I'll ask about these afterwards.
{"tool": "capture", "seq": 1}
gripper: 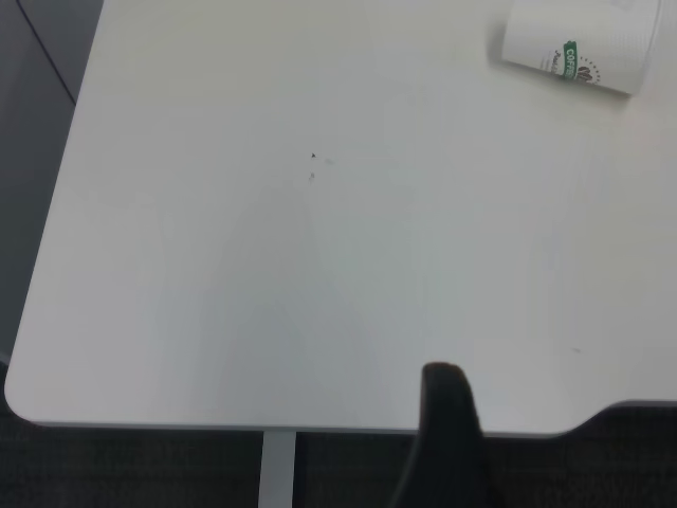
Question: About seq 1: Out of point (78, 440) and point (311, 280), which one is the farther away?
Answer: point (78, 440)

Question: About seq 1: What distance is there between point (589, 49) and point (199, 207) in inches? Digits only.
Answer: 13.7

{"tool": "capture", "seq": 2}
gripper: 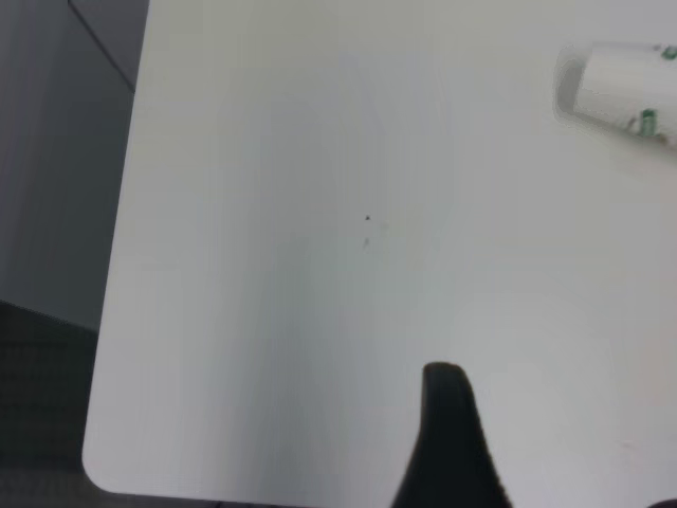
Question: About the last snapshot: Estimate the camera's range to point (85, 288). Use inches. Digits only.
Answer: 41.6

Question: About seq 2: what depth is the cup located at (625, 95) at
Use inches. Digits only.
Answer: 20.0

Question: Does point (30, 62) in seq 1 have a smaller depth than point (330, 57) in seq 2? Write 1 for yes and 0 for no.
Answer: 0

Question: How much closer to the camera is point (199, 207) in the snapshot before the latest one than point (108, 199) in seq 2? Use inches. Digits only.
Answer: 20.6

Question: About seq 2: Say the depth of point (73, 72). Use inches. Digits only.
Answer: 36.1

